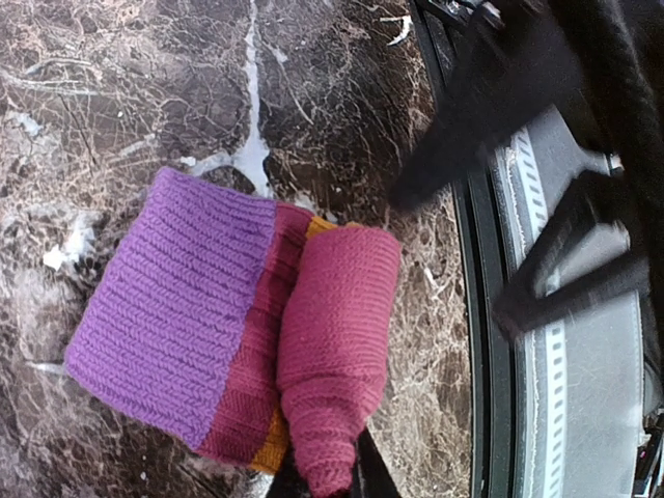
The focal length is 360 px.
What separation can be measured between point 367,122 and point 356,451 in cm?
14.0

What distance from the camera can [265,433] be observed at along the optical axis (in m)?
0.085

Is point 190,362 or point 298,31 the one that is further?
point 298,31

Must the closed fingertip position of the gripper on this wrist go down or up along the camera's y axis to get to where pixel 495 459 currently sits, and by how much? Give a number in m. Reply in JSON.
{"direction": "down", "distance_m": 0.066}

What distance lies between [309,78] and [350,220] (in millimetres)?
69

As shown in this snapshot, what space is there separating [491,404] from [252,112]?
18.5 centimetres

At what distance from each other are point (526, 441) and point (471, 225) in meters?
0.142

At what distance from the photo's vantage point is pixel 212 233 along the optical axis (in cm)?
9.4

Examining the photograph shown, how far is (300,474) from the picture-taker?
0.064 metres

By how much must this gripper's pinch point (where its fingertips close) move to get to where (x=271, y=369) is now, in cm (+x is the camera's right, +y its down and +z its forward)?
(-1.6, -2.0, 0.1)

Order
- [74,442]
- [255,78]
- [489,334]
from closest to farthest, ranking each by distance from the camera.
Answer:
[74,442] → [255,78] → [489,334]

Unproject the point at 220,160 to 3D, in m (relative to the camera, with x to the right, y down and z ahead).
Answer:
(-0.036, -0.031, 0.118)

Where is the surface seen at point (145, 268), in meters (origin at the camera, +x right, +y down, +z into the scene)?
(-0.045, 0.004, 0.083)

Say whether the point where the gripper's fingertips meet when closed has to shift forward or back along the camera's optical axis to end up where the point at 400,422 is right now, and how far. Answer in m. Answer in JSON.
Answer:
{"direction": "forward", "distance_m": 0.043}

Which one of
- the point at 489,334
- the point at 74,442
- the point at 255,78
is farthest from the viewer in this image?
the point at 489,334

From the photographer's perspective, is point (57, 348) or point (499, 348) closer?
point (57, 348)

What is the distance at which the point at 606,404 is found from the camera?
0.875ft

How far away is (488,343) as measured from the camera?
0.175m

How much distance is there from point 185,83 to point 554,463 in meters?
0.319

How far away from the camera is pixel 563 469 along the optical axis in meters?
0.198

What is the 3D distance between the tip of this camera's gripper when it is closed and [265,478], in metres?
0.033

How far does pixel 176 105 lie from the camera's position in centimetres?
11.4

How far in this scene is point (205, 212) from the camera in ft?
0.313

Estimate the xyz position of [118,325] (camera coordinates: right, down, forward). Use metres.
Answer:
(-0.051, 0.019, 0.077)

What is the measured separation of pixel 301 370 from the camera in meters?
0.084

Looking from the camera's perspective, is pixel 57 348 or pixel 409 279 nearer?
pixel 57 348
